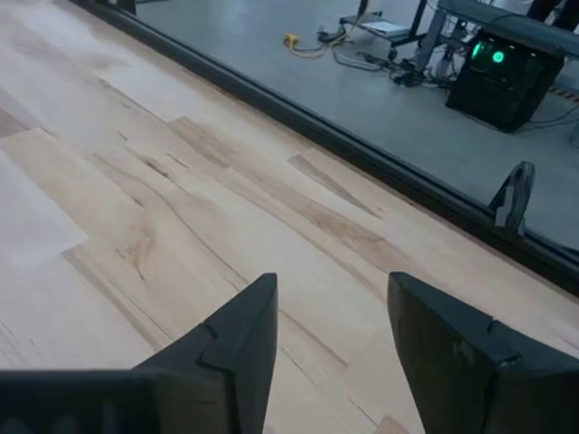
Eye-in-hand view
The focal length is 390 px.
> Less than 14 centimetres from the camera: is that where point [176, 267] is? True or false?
false
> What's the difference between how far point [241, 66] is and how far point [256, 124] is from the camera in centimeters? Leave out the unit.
215.0
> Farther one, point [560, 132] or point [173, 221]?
point [560, 132]
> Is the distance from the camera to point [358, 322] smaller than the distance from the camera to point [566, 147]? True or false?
true
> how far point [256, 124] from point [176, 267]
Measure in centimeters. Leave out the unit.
20.1
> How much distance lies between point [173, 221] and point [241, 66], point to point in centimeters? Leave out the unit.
248.2
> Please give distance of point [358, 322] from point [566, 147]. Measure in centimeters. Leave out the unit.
276.1
